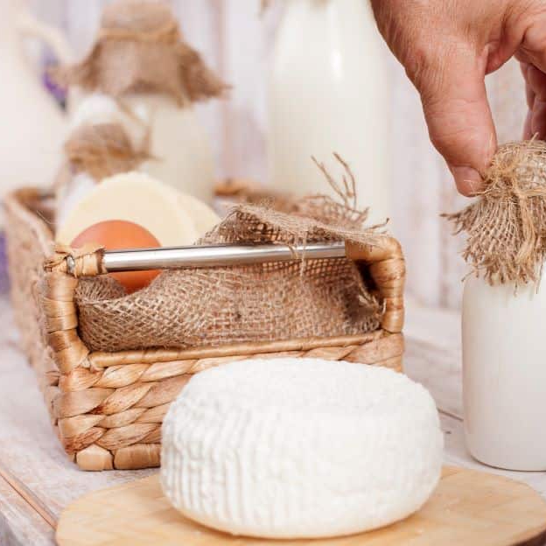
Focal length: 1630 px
Query: Report the longest visible dimension of the round farmers cheese at (299, 447). I need it in cm.
Result: Around 12.4 cm.
Query: What depth does the camera see the burlap cloth in basket at (241, 290) at? I need it in cm.
Result: Around 85.6 cm.
Query: For a 50 cm opening, is the wicker basket at (149, 378) narrow enough? True or false?
Result: True.
Query: how far is the burlap cloth in basket at (241, 290) from the round farmers cheese at (299, 447) in real life
I need it in cm.
Result: Around 17.3 cm.
Query: Tell me how far into the scene the stainless steel rod at (215, 255) sits, measured from the camera. I need it in cm.
Result: Around 83.6 cm.
